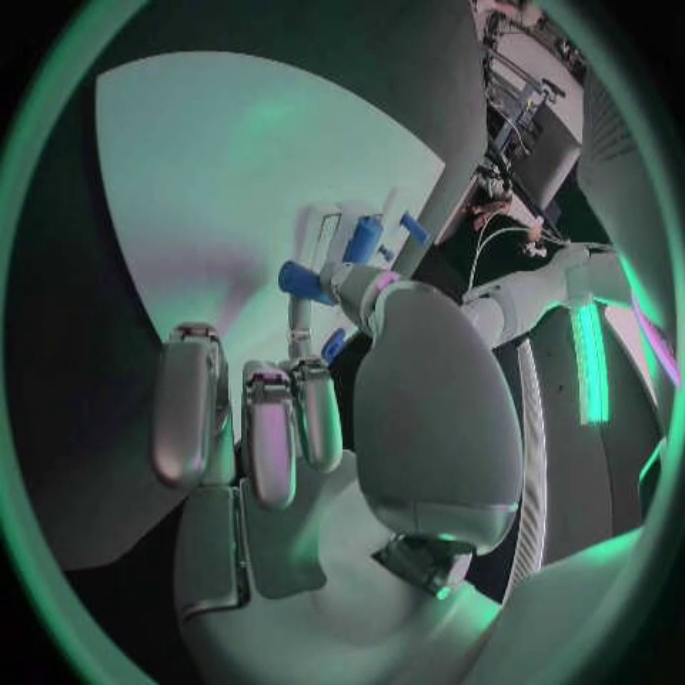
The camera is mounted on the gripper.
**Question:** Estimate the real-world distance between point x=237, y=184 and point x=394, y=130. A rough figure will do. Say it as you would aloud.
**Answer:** fourteen centimetres

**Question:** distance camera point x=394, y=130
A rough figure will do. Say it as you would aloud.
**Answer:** twelve centimetres

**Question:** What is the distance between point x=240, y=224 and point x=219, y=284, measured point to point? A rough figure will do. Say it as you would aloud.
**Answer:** three centimetres

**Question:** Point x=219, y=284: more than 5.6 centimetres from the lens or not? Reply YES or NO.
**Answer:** YES

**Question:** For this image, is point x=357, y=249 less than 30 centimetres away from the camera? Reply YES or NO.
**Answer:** YES

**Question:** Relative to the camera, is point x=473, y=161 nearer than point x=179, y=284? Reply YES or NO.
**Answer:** NO

